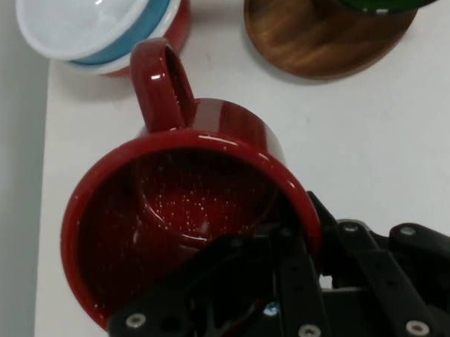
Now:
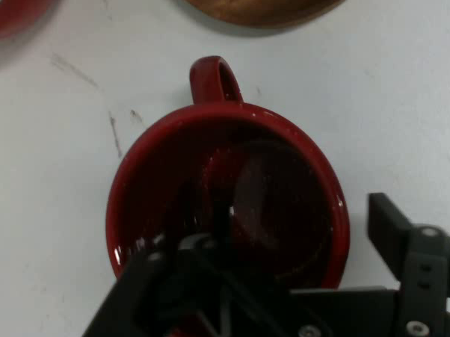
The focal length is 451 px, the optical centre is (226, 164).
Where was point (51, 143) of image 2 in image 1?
hidden
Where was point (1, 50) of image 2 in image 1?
[133, 86]
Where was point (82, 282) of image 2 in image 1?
hidden
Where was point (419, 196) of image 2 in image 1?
[418, 198]
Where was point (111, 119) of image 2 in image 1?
hidden
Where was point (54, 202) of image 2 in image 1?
hidden
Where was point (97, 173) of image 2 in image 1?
hidden
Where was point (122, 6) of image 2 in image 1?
[219, 61]
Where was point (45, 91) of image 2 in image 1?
hidden
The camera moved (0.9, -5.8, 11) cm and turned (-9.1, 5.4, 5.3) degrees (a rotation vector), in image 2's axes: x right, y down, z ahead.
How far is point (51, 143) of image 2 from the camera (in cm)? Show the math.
Same point in image 1: hidden, so can't triangulate
Depth ≈ 29.0 cm
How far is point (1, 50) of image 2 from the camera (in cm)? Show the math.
Same point in image 1: (133, 86)
Lens distortion: small
With the camera's turn undone = (133, 86) rotated by (9.1, -5.4, -5.3) degrees = (72, 18)
Disparity in x = 72 - 1 = 71 px
Pixels from centre = 72 - 226 = -154 px
Depth = (focal length * move right - pixels from centre * move ahead) / disparity = (451 * 0.9 - (-154) * 11) / 71 = (405.9 - (-1694)) / 71 = 2099.9 / 71 = 29.6 cm
